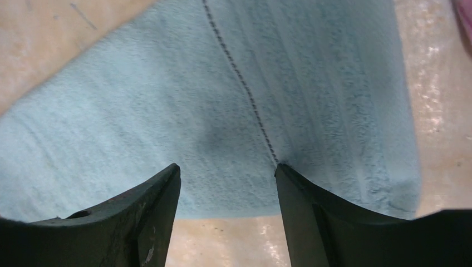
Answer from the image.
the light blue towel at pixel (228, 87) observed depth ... 14.5 cm
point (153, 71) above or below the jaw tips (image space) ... above
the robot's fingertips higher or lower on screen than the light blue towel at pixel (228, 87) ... lower
